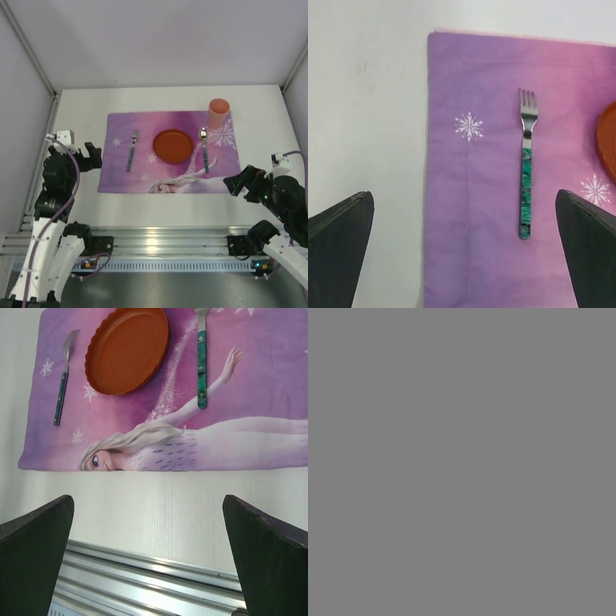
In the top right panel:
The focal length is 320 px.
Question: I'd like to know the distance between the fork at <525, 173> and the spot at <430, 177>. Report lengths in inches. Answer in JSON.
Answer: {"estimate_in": 4.6}

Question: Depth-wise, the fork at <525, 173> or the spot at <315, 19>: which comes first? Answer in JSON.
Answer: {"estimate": "fork at <525, 173>"}

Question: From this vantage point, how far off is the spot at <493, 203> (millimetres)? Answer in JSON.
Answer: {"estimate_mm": 375}

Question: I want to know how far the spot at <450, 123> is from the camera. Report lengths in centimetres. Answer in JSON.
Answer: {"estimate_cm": 41.3}

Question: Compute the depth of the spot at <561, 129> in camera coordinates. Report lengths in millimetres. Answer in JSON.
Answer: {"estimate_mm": 435}

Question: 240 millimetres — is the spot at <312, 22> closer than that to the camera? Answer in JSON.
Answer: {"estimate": false}

